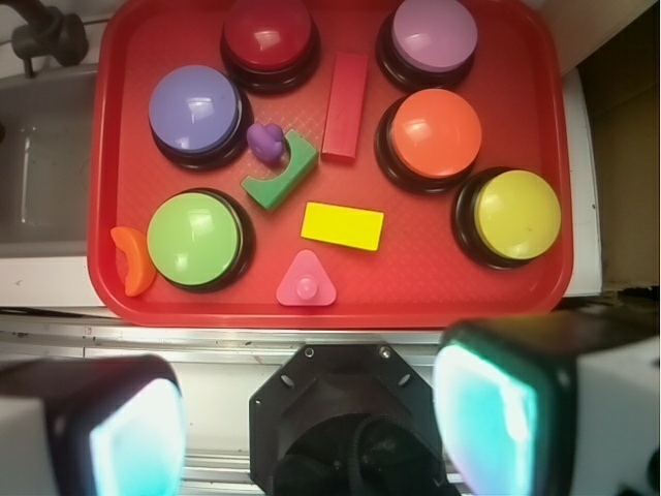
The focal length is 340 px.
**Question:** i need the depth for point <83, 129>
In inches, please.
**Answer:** About 11.5 in

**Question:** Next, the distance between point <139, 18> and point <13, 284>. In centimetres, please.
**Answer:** About 26.7 cm

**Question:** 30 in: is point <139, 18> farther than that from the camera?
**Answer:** No

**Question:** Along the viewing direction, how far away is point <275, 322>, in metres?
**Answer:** About 0.273 m

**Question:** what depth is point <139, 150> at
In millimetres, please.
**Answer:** About 288 mm

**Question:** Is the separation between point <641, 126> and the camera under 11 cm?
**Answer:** No

